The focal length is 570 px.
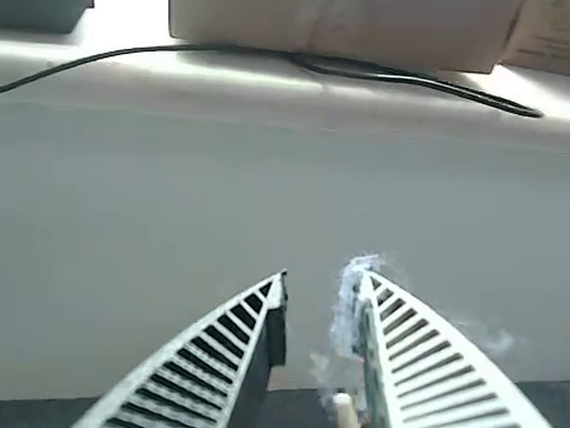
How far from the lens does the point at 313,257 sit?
1.231ft

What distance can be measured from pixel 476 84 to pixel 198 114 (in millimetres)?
160

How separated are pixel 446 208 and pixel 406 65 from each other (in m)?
0.108

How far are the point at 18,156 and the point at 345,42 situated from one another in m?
0.179

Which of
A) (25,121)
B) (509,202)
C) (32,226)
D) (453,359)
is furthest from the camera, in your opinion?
(509,202)

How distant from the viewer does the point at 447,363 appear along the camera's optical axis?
9.5cm

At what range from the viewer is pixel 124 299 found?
36.9cm

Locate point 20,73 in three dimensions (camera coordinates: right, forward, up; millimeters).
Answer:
(-116, 256, 62)

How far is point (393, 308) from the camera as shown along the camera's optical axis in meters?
0.114

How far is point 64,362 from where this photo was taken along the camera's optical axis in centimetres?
39.0

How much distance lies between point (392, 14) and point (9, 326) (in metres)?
0.295

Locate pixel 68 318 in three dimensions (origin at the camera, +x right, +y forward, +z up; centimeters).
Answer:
(-13.7, 37.0, -6.6)

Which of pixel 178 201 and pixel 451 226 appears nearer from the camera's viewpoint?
pixel 178 201

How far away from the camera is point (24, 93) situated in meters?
0.268

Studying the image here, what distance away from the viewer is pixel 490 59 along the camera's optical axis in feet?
1.028

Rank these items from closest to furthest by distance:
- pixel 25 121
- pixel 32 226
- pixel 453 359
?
pixel 453 359 → pixel 25 121 → pixel 32 226

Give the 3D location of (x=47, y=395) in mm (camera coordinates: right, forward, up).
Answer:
(-163, 405, -125)

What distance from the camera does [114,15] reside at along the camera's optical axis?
0.309 metres

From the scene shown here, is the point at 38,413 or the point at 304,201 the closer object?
the point at 304,201

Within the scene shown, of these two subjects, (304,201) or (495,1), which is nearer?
(495,1)

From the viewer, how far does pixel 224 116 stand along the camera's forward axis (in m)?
0.285

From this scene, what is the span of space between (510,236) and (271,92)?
21.9 centimetres

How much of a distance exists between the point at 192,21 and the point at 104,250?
0.146 m
